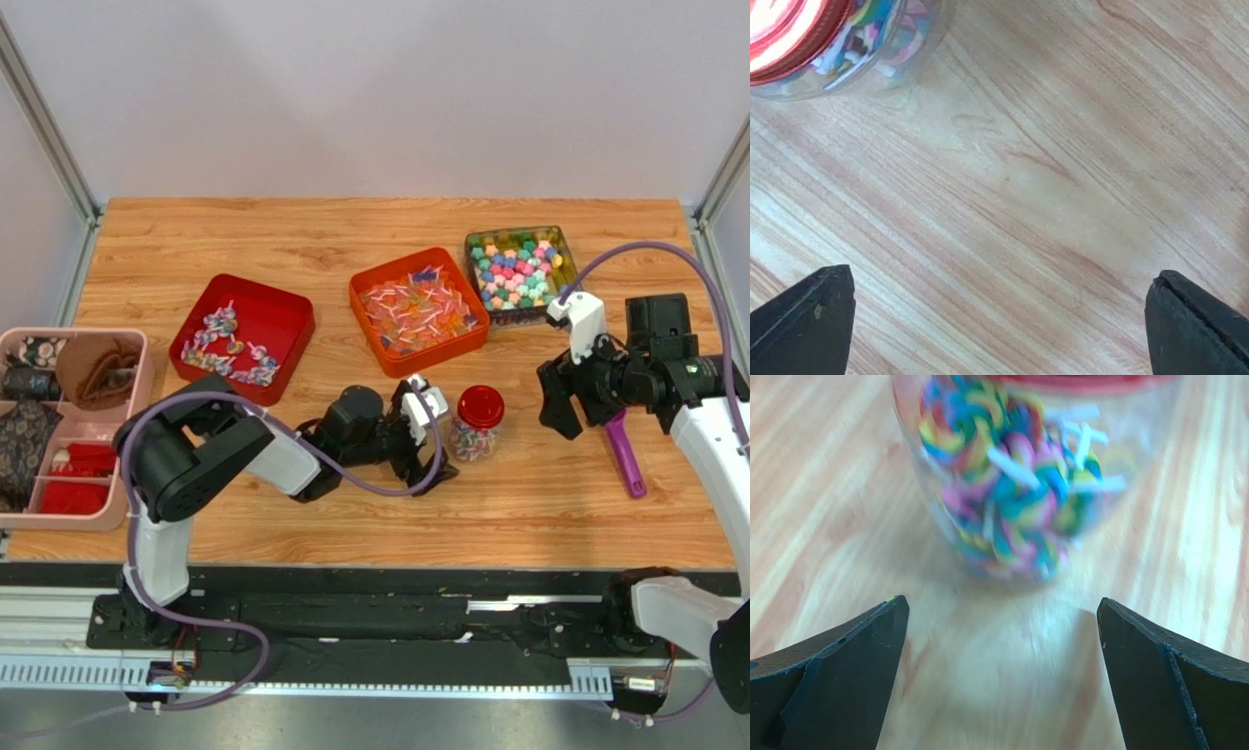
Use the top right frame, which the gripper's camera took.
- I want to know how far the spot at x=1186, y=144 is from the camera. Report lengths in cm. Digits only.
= 28.5
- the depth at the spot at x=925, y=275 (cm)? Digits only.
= 30.2
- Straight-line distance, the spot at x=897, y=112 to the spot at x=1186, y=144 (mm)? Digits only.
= 120
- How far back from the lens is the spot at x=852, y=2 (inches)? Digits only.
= 6.4
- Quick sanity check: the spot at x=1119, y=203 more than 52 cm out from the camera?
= no
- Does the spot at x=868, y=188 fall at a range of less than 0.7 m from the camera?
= yes
